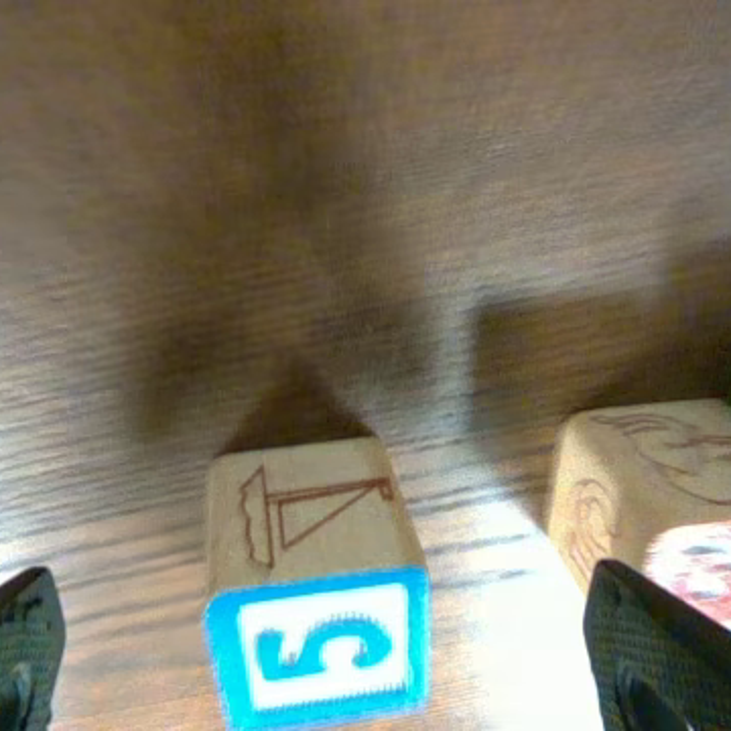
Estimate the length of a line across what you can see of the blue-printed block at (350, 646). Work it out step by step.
True size: about 2.9 cm
Endpoints: (213, 665), (426, 637)
Size in the image = sqrt((426 - 213)^2 + (665 - 637)^2) = 215 px
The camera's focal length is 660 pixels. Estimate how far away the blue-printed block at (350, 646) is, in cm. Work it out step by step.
Distance from the camera = focal length * true size / size in the image = 660 * 2.9 / 215 = 8.9 cm
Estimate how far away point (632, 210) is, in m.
0.10
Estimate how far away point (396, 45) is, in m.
0.08
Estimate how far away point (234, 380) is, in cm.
10.2
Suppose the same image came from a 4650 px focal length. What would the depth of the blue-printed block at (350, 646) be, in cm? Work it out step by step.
Distance from the camera = focal length * true size / size in the image = 4650 * 2.9 / 215 = 62.7 cm
